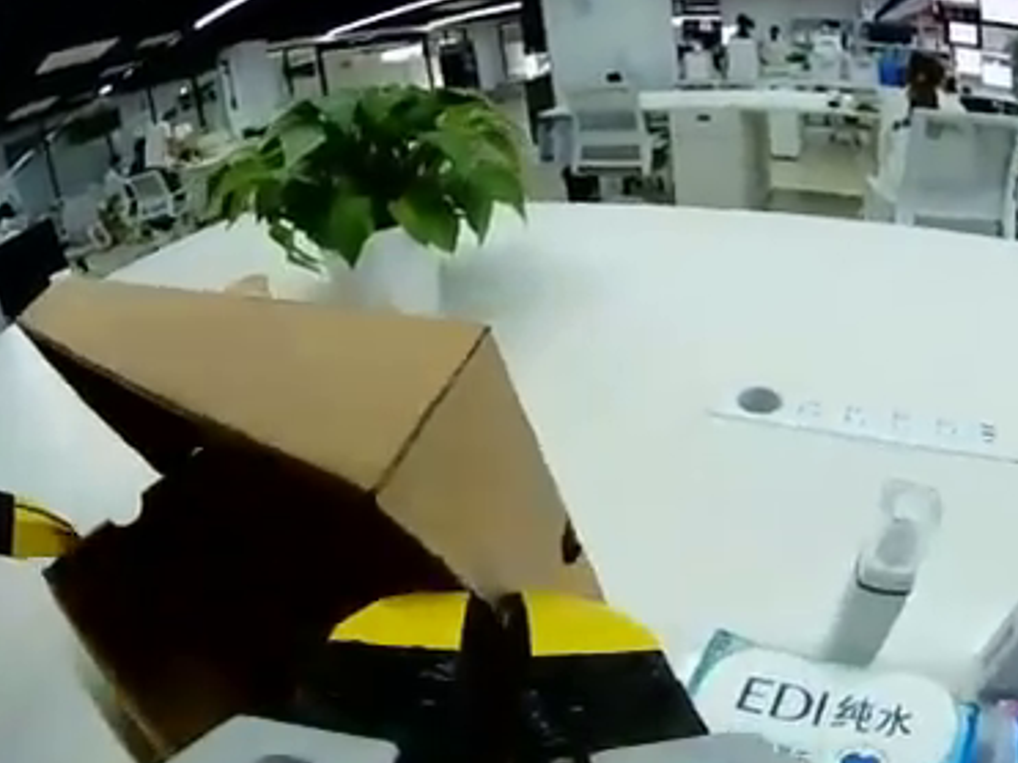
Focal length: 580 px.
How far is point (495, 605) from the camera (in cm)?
10.2
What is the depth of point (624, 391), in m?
0.511
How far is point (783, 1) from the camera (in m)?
5.046
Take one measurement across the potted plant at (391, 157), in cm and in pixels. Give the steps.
Physical size ≈ 25.0 cm
Edge pixels: (322, 268), (433, 91)
Apparent size = √((433 - 322)² + (268 - 91)²) = 209 px
